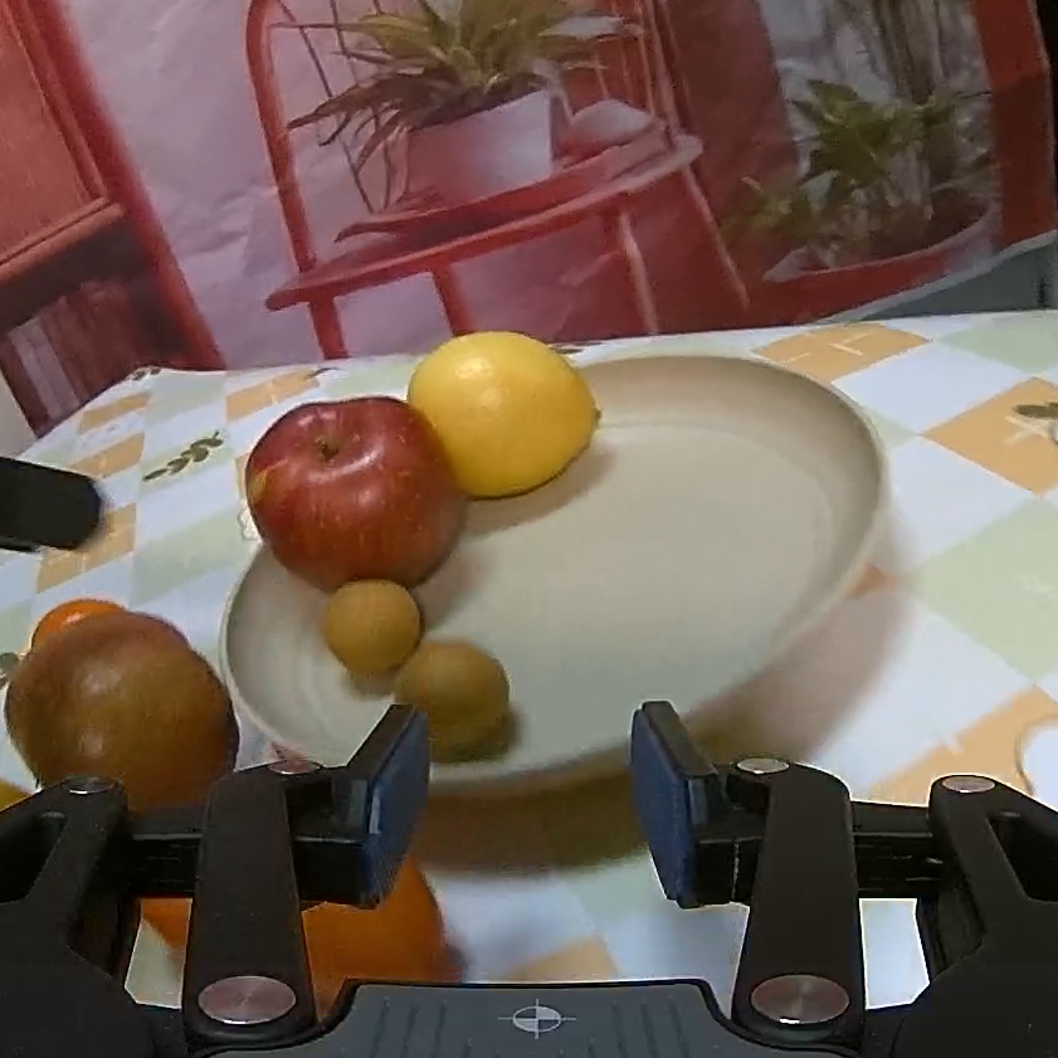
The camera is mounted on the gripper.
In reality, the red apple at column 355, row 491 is 6 cm wide.
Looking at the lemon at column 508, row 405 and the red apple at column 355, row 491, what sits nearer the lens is the red apple.
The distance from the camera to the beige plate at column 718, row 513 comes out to 28 cm.
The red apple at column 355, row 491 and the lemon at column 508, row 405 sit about 7 cm from each other.
